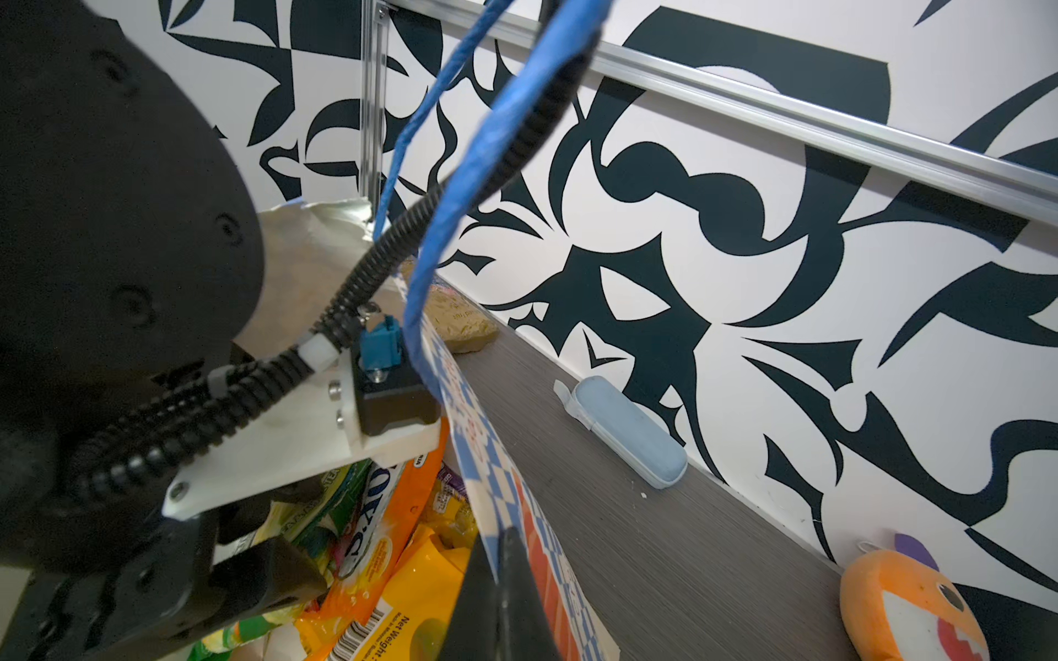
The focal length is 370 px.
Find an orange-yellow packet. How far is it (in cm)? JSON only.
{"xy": [361, 579], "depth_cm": 20.9}
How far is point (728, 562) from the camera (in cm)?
43.5
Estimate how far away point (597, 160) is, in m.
0.54
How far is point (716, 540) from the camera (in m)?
0.45
